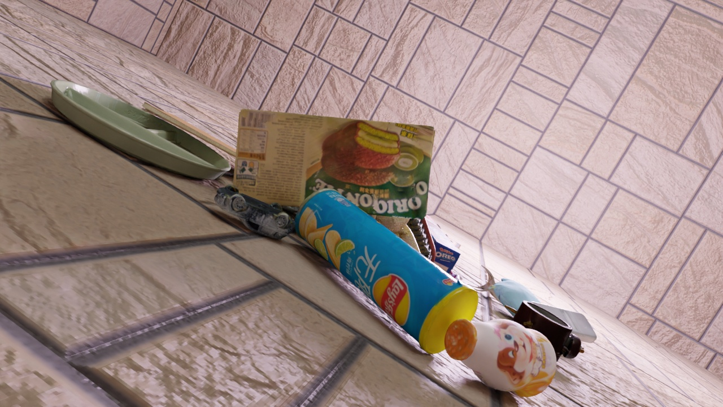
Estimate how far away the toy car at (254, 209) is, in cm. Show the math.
Opposite edges: (214, 198), (294, 228)
True span parallel to the image plane ≈ 9.1 cm
Span in the image = √((294 − 214)² + (228 − 198)²) = 85 px
Focal length ≈ 520 px
Depth = focal length × true span / span in the image = 520 × 9.1 / 85 = 55.7 cm
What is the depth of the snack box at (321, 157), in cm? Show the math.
Opposite edges: (236, 154), (430, 173)
True span parallel to the image plane ≈ 24.3 cm
Span in the image = √((430 − 236)² + (173 − 154)²) = 195 px
Depth = focal length × true span / span in the image = 520 × 24.3 / 195 = 64.8 cm
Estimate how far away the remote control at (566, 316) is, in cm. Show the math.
Opposite edges: (535, 302), (590, 342)
True span parallel to the image plane ≈ 11.2 cm
Span in the image = √((590 − 535)² + (342 − 302)²) = 68 px
Depth = focal length × true span / span in the image = 520 × 11.2 / 68 = 85.6 cm
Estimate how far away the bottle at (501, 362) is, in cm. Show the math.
Opposite edges: (446, 330), (554, 376)
True span parallel to the image plane ≈ 10.5 cm
Span in the image = √((554 − 446)² + (376 − 330)²) = 117 px
Depth = focal length × true span / span in the image = 520 × 10.5 / 117 = 46.7 cm
